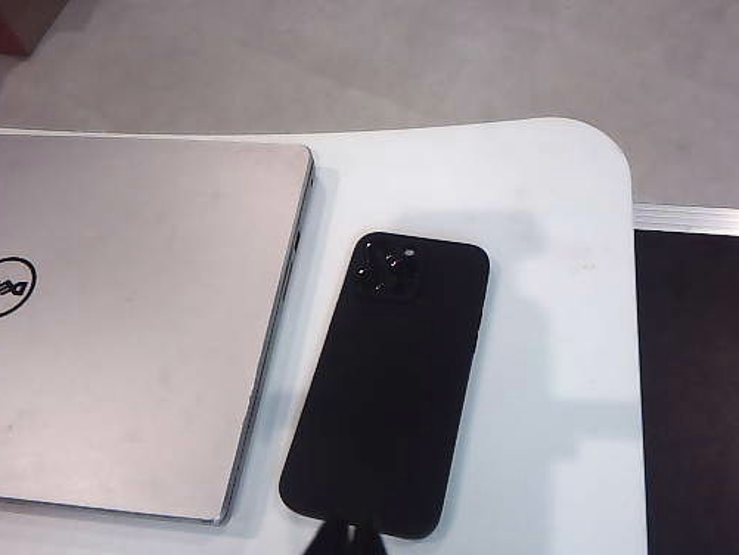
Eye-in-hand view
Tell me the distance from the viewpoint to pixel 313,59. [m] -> 1.50
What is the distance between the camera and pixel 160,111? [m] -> 1.48
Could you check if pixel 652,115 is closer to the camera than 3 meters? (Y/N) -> Y
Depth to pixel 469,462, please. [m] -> 0.33
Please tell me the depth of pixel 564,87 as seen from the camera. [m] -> 1.35
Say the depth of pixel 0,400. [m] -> 0.37
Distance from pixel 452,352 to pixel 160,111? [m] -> 1.29
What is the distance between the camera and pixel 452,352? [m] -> 0.35
